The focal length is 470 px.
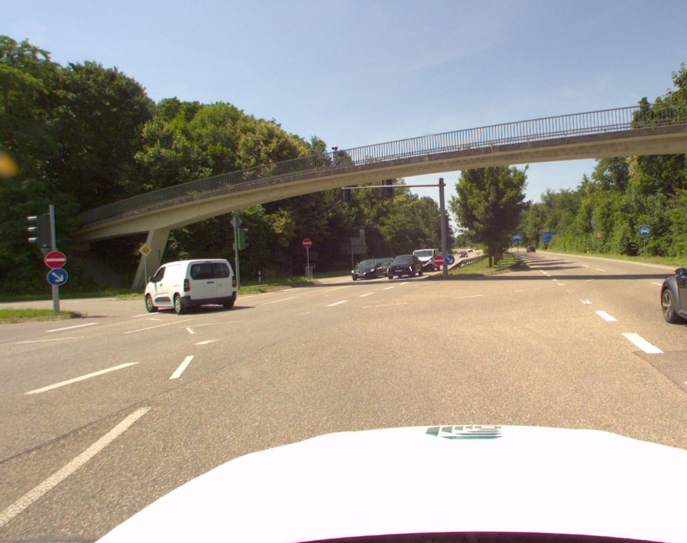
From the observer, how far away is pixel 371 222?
70735 mm

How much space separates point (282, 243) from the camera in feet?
148

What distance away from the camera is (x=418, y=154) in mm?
23160

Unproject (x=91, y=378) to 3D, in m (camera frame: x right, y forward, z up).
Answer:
(-3.31, 7.55, -1.43)

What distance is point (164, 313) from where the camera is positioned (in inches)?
755

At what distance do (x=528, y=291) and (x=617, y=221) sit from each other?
38.5 meters

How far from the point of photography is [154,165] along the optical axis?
4566 cm

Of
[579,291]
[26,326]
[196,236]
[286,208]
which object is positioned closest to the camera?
[579,291]

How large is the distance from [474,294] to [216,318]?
8.09 meters

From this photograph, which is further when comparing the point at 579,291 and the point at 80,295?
the point at 80,295

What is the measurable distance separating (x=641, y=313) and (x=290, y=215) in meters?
41.7

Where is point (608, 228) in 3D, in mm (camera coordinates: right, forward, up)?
(30057, 47592, 4780)

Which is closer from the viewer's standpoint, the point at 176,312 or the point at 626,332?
the point at 626,332

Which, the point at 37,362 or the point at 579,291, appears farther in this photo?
the point at 579,291

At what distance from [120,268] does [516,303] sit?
1525 inches

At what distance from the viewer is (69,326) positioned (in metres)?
16.7

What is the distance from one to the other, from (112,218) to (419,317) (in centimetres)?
4147

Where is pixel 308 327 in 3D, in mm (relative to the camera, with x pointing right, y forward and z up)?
(-635, 10629, -1189)

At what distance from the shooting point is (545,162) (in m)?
21.0

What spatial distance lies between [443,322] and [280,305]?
914 cm

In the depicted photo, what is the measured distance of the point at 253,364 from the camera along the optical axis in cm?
737

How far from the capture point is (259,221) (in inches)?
1798

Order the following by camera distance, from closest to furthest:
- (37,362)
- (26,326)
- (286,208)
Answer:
1. (37,362)
2. (26,326)
3. (286,208)
